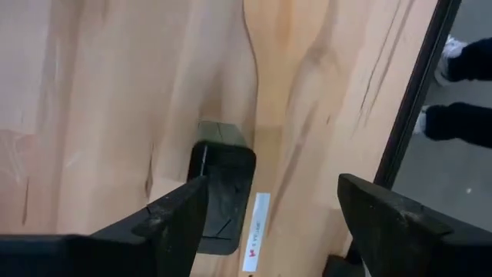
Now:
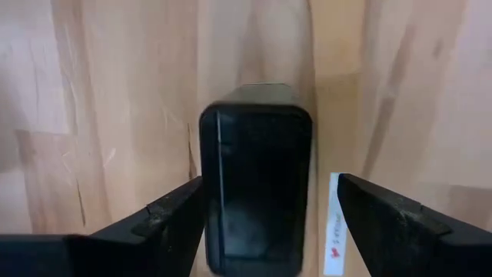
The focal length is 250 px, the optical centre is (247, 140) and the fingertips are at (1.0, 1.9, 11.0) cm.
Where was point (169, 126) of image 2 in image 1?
[136, 141]
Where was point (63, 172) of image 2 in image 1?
[14, 169]
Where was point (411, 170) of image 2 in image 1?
[309, 194]
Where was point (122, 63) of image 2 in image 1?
[105, 85]
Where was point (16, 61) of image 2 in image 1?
out of view
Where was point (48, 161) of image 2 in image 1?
[3, 156]
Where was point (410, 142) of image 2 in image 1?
[309, 175]
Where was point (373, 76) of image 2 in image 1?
[292, 129]
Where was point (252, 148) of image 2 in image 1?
[223, 170]
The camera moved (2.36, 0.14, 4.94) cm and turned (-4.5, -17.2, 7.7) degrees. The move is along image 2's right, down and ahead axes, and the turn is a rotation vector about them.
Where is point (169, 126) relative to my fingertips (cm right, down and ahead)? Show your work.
In image 1: (136, 141)
Lens distortion: small
Corrected for the turn = (136, 141) rotated by (4.5, 17.2, -7.7) degrees = (217, 131)
Shift in x = 217 - 169 = 48 px
Pixels from centre = 217 - 247 = -30 px
Depth = (focal length × move right - pixels from centre × move ahead) / shift = (250 × 2.36 - (-30) × 4.94) / 48 = (590 - (-148.2)) / 48 = 738.2 / 48 = 15.4 cm
Right of the camera = (x - centre x) × depth / focal length = (169 - 247) × 15.4 / 250 = -4.8 cm
Down from the camera = (y - centre y) × depth / focal length = (126 - 140) × 15.4 / 250 = -0.9 cm
From the fingertips = (right, down, depth) - fingertips = (-4.8, -0.9, 15.4) - (1.0, 1.9, 11.0) = (-5.8, -2.8, 4.4) cm
If I closed now, would that point be between the fingertips? no
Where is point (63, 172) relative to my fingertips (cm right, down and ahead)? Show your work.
In image 1: (14, 169)
Lens distortion: small
Corrected for the turn = (14, 169) rotated by (4.5, 17.2, -7.7) degrees = (131, 166)
Shift in x = 131 - 63 = 68 px
Pixels from centre = 131 - 247 = -116 px
Depth = (focal length × move right - pixels from centre × move ahead) / shift = (250 × 2.36 - (-116) × 4.94) / 68 = (590 - (-573.04)) / 68 = 1163.04 / 68 = 17.1 cm
Right of the camera ≈ -12.8 cm
Down from the camera ≈ 2.2 cm
From the fingertips = (right, down, depth) - fingertips = (-12.8, 2.2, 17.1) - (1.0, 1.9, 11.0) = (-13.8, 0.3, 6.1) cm
If I closed now, would that point be between the fingertips? no
